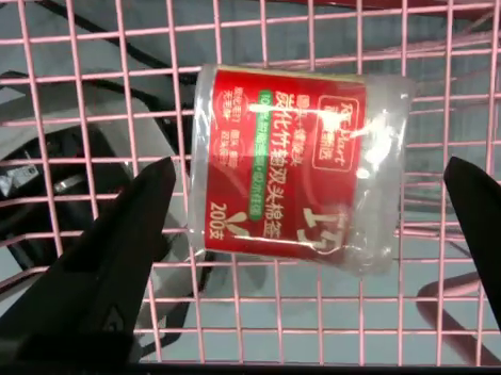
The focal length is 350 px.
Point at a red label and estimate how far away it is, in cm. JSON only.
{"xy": [292, 167], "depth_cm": 14.1}
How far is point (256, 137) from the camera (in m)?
0.14
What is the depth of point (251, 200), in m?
0.14
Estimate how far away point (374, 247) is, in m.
0.15
